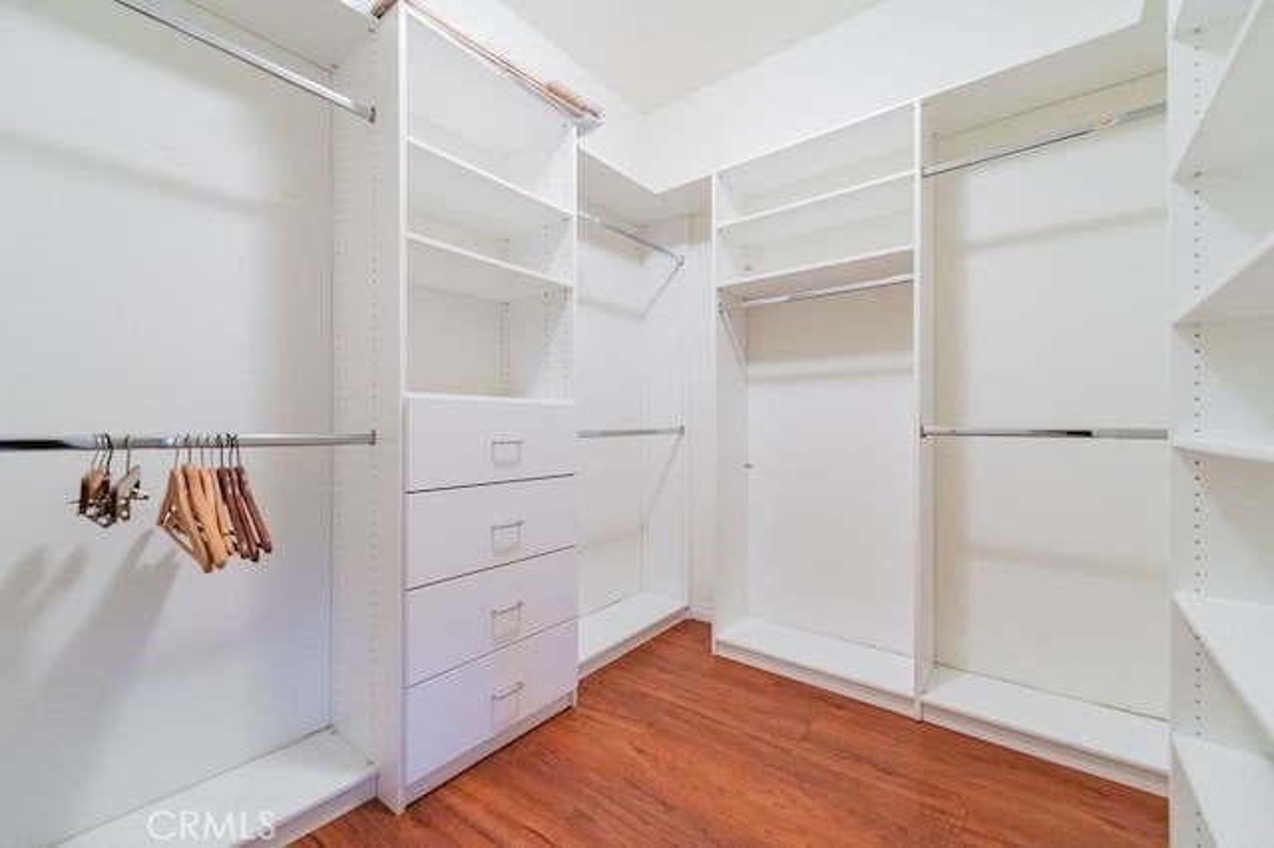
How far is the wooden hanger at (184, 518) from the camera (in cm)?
108.0
